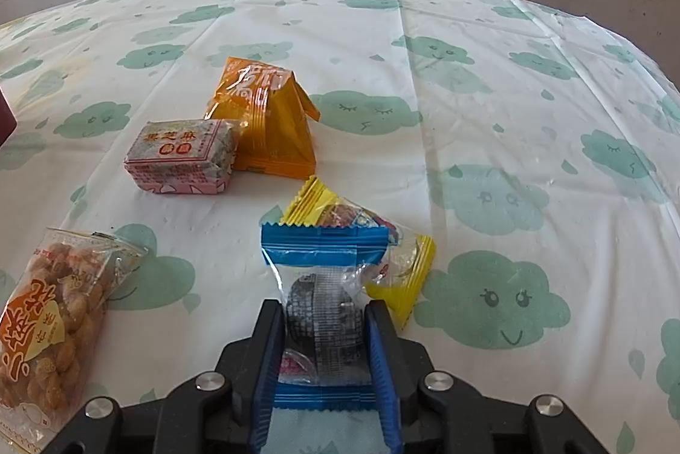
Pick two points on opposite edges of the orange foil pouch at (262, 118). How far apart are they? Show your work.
Actual size: about 5.3 cm
Edges: (255, 171), (271, 65)
Size in pixels = sqrt((271 - 255)^2 + (171 - 65)^2) = 107 px
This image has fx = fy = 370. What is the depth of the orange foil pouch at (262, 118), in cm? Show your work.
Depth = focal length * actual size / size in pixels = 370 * 5.3 / 107 = 18.3 cm
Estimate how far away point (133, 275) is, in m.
0.142
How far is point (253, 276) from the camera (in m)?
0.143
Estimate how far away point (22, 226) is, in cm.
15.9
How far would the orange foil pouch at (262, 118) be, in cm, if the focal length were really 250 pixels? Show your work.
Depth = focal length * actual size / size in pixels = 250 * 5.3 / 107 = 12.4 cm
